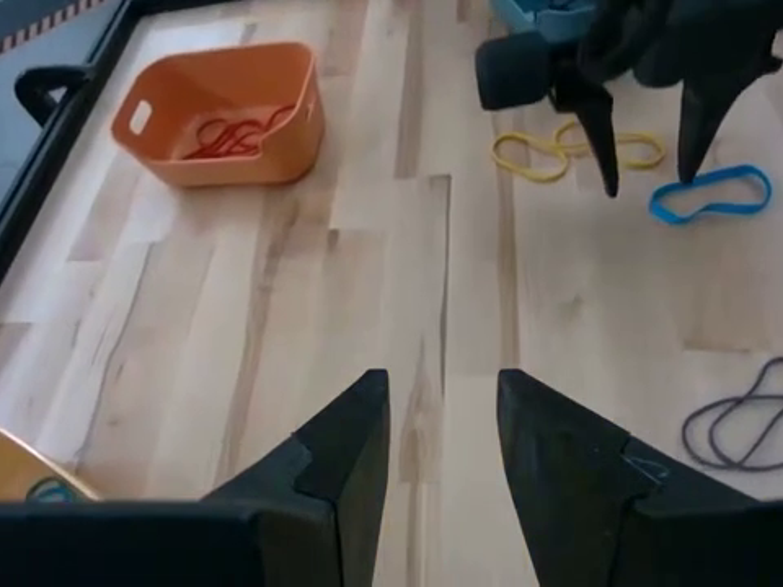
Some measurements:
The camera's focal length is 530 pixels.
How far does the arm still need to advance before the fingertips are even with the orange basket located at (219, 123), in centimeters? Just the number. 38.6
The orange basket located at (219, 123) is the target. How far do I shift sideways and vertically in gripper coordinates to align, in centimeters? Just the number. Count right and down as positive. -16.6, -4.2
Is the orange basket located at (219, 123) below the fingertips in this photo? no
